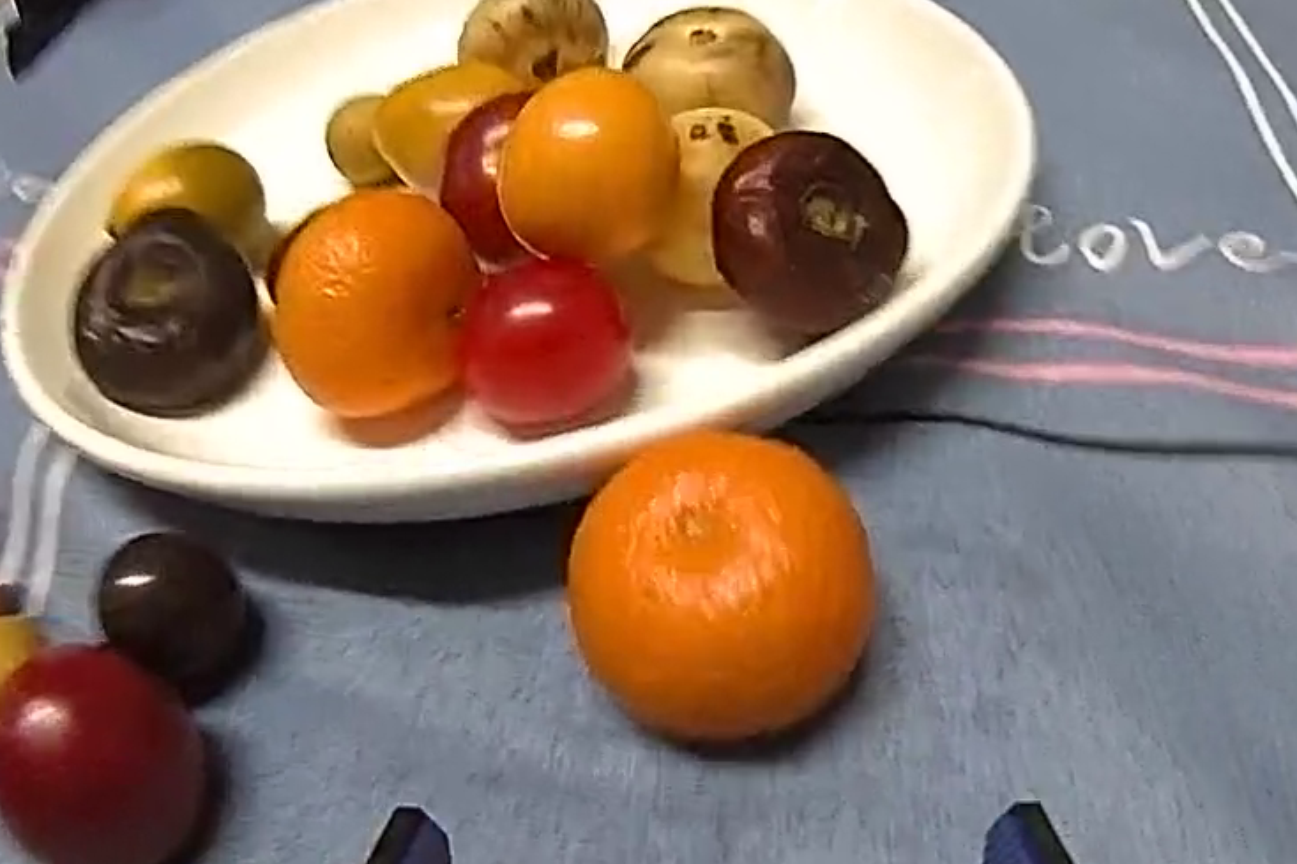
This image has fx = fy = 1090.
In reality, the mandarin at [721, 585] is 1.7 inches wide.
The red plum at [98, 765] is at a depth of 5.5 inches.
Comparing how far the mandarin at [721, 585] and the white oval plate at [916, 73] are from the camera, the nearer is the mandarin.
